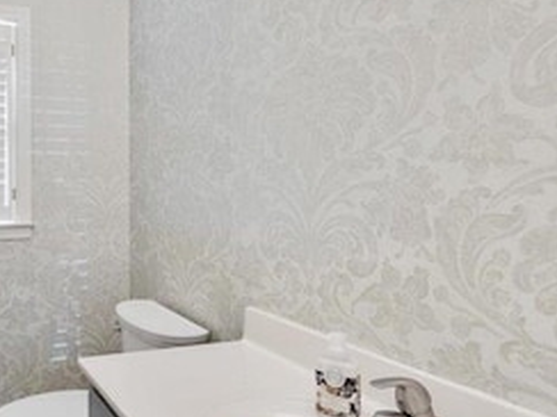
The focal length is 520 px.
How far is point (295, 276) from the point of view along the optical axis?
138 cm

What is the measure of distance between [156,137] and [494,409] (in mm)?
1397

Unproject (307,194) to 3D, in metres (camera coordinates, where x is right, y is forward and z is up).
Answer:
(0.04, 1.34, 0.03)

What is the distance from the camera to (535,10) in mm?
965

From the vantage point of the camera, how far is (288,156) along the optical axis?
1.38 meters

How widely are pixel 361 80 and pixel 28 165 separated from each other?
4.47 feet

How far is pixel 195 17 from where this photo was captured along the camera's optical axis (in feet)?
5.72

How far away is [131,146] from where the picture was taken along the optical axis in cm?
218

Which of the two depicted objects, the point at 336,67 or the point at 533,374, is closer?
the point at 533,374

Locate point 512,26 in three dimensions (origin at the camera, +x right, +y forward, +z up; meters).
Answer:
(0.33, 0.99, 0.29)

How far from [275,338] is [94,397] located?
0.48 metres

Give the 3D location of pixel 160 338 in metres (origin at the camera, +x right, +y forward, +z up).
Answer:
(-0.39, 1.64, -0.42)

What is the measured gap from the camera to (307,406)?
1.13 meters

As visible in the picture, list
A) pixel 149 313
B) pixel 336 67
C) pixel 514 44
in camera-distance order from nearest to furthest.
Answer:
1. pixel 514 44
2. pixel 336 67
3. pixel 149 313

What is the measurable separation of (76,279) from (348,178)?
4.42 feet

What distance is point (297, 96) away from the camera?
1.35 metres

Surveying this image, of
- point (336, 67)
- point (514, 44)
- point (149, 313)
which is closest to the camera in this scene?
point (514, 44)

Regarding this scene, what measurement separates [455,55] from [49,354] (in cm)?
180

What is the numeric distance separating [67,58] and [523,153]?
1696 millimetres

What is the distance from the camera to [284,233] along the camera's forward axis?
55.4 inches

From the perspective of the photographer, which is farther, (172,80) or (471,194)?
(172,80)

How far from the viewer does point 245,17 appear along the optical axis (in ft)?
4.97

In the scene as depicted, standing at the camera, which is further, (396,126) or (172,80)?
(172,80)
